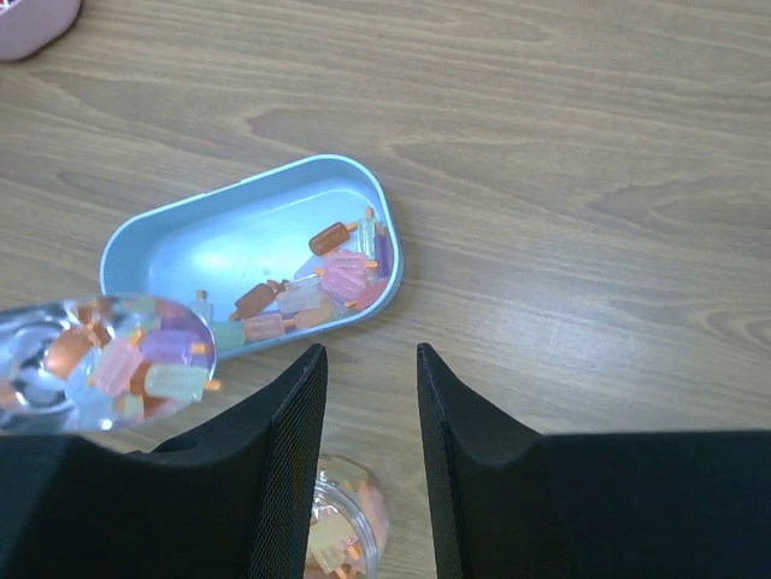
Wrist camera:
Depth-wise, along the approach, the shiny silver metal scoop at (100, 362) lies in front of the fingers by 2.9 centimetres.
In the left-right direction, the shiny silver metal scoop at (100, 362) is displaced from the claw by 12.0 centimetres left.
